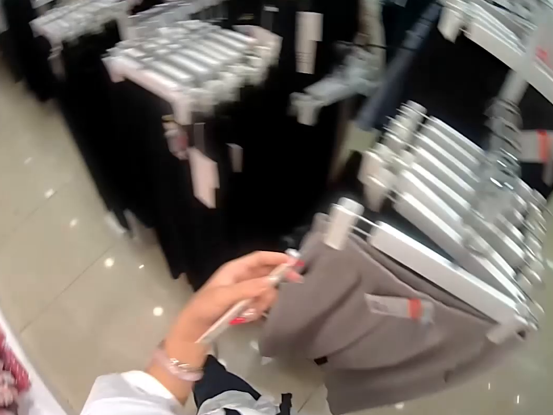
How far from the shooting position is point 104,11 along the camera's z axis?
66.4 cm

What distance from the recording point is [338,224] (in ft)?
1.207

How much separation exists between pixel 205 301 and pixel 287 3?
0.501m

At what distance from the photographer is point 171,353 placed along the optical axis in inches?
13.15

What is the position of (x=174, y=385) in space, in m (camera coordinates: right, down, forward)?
(-0.112, 0.212, 0.321)

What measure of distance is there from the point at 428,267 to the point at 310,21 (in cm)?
48.5

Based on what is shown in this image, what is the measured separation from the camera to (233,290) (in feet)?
1.021

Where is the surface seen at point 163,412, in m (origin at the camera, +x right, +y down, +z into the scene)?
(-0.099, 0.195, 0.242)

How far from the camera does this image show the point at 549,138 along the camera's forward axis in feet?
1.074

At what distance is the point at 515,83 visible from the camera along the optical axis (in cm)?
32.9

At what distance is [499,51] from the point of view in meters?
0.340

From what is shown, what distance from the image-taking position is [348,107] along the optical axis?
3.128 feet

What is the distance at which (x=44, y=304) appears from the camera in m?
1.255

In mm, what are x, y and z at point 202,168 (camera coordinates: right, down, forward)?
(-122, -63, 518)
